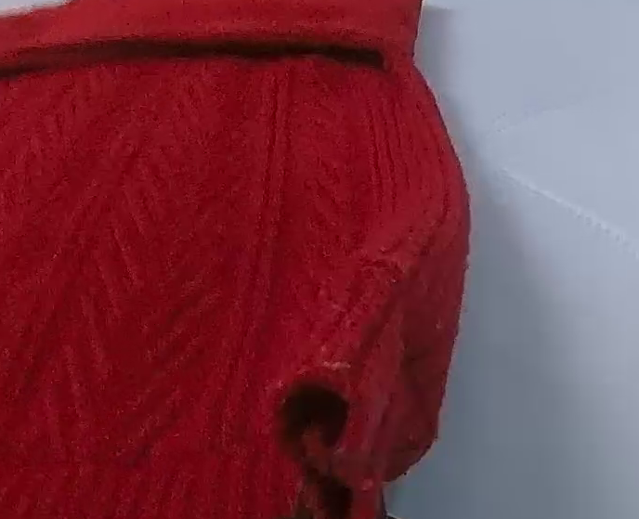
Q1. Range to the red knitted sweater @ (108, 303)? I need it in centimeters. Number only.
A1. 20.1

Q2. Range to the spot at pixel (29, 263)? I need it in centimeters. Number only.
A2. 21.8

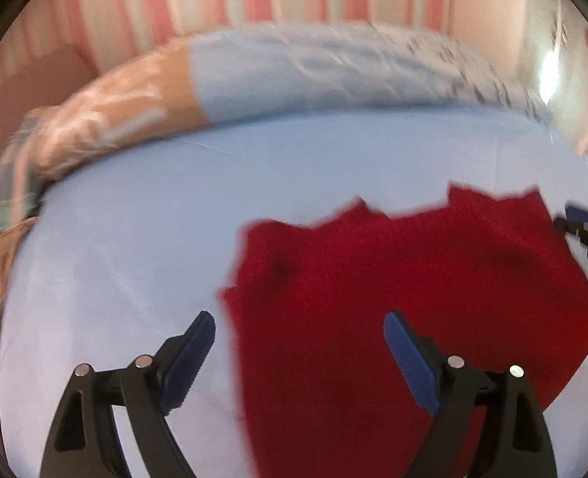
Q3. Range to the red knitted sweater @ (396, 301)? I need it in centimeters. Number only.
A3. 17.9

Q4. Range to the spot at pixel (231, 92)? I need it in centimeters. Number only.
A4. 37.3

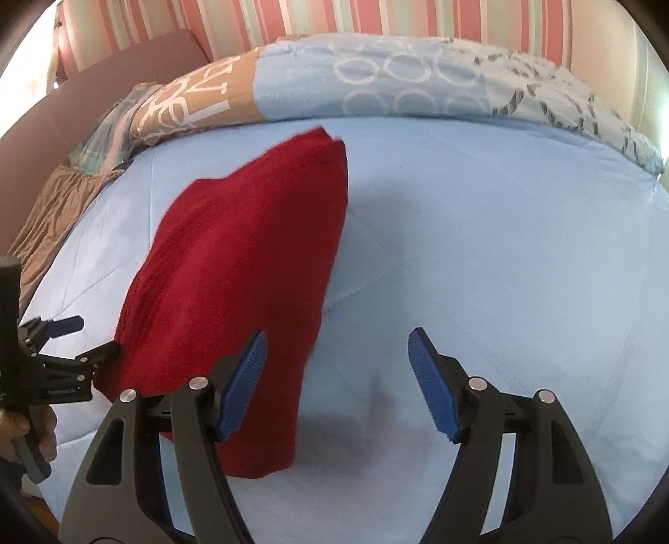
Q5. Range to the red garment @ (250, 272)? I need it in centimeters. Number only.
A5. 15.1

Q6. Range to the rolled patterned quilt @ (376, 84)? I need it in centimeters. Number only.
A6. 40.6

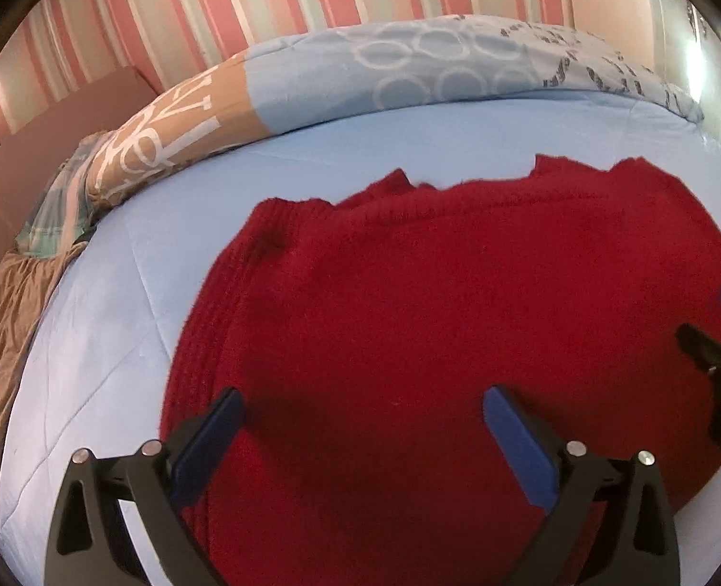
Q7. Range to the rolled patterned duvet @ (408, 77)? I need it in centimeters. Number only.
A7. 37.0

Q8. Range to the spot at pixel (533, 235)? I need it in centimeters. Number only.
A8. 14.8

